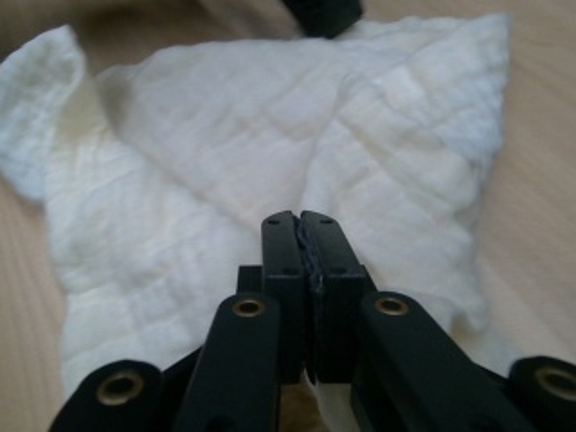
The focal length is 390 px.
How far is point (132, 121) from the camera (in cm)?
17.7
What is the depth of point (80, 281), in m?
0.134
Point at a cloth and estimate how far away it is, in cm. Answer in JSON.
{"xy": [231, 132], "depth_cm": 16.7}
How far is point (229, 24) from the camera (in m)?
0.203
